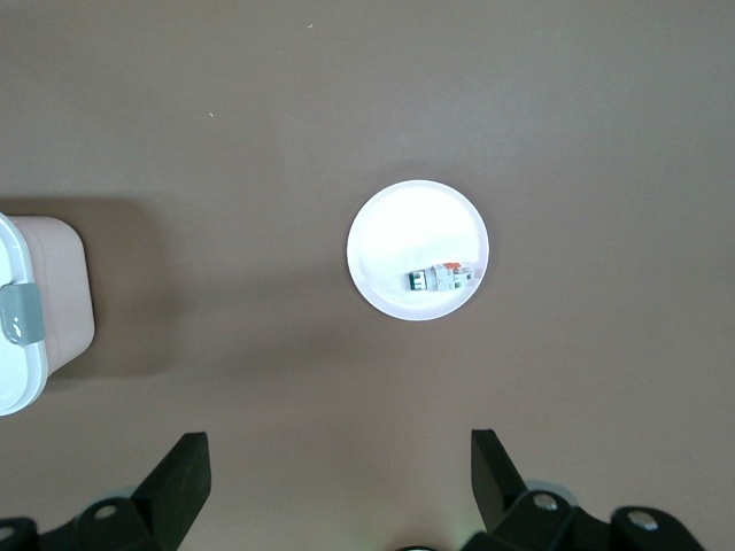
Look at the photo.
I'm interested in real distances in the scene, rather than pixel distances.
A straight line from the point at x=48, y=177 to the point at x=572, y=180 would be 0.694 meters long.
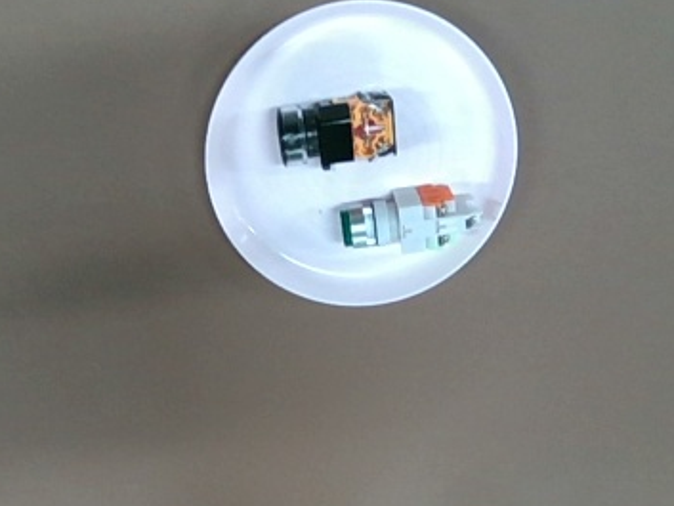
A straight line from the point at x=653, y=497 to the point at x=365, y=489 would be 0.223 meters long.
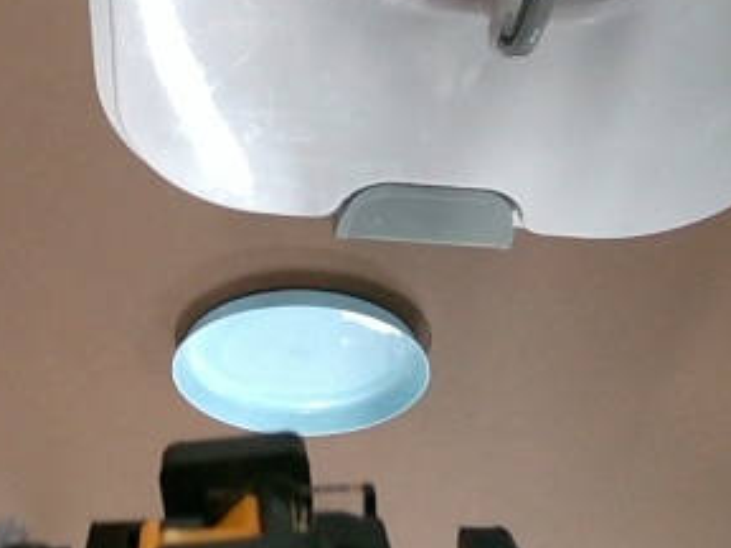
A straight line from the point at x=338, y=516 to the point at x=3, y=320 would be 0.554 meters long.
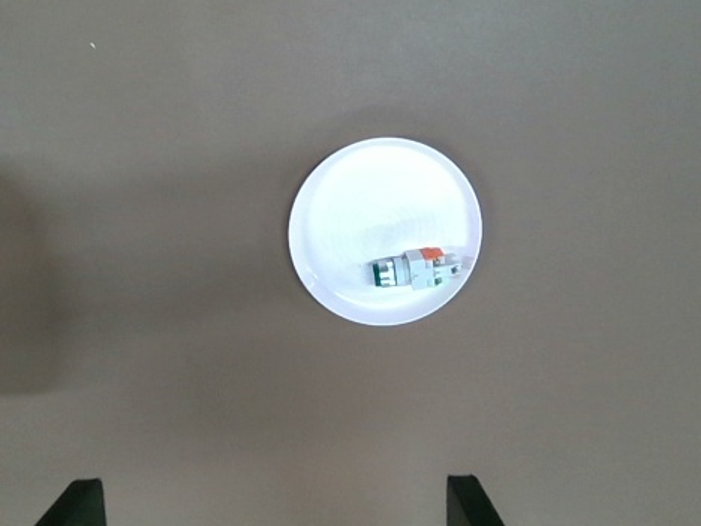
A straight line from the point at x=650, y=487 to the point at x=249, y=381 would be 0.471 meters long.
